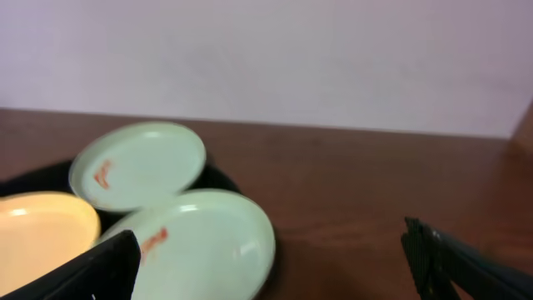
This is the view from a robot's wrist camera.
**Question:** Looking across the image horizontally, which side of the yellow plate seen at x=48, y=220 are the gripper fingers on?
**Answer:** Right

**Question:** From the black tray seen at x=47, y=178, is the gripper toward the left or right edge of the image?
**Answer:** Right

